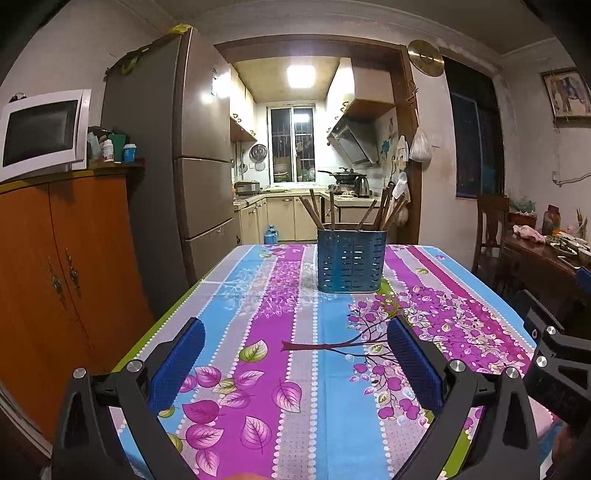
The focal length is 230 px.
Who's farther from the camera here, the spot at (375, 151) or the spot at (361, 271)?
a) the spot at (361, 271)
b) the spot at (375, 151)
b
By how much does the camera's distance to the spot at (422, 137) exceed its distance to the spot at (266, 339)?
a) 64.1 cm
b) 94.3 cm
b
how far between the spot at (375, 151) and the spot at (248, 128)
a) 95.0 cm
b) 170.1 cm
b
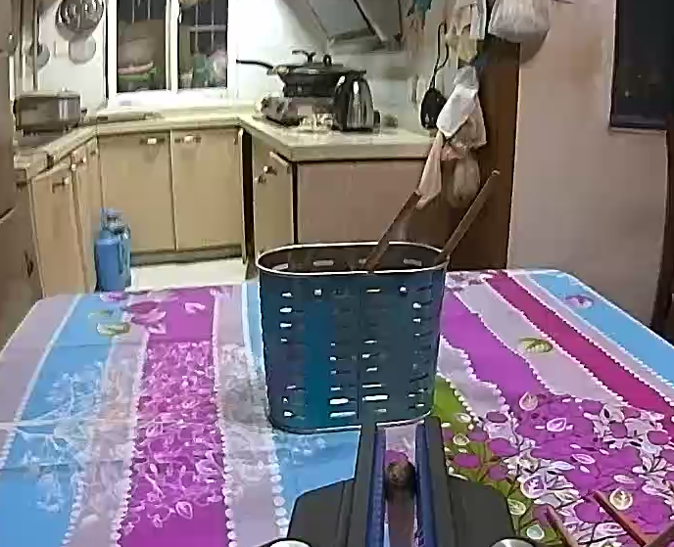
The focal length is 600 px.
Who's farther from the camera here, the spot at (106, 494) or the spot at (649, 293)?
a) the spot at (649, 293)
b) the spot at (106, 494)
a
By how much does the camera's distance to the spot at (214, 263) exceed its distance to the spot at (288, 443)?
a) 174.2 cm
b) 106.7 cm
c) 284.6 cm
c
how far between the spot at (106, 494) and the spot at (231, 186)
a) 292.0 cm
b) 182.6 cm
a
